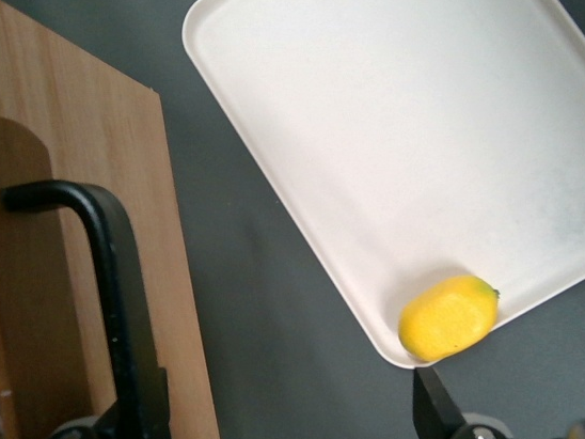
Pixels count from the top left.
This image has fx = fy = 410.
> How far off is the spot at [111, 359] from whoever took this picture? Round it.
11 cm
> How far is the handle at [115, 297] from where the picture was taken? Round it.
11 cm
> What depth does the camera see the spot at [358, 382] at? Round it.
37 cm
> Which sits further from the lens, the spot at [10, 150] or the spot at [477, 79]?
the spot at [477, 79]
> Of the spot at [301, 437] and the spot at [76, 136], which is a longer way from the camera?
the spot at [301, 437]
